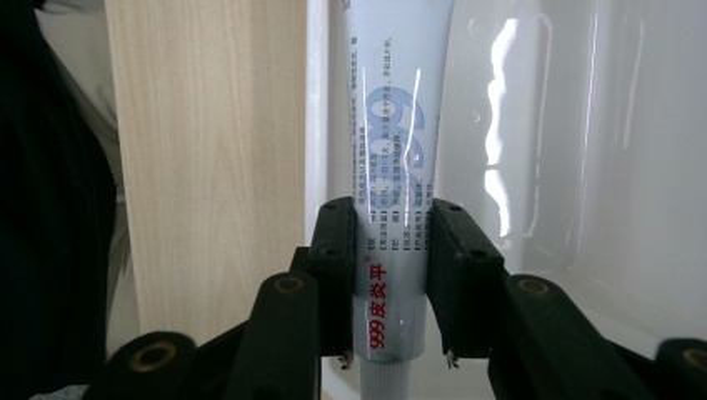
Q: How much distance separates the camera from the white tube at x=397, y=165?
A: ~88 mm
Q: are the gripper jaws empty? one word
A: No
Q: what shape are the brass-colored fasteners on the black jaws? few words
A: round, ring-like
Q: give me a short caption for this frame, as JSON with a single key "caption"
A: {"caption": "Black gripper holding a white 999 tube over a white tray"}
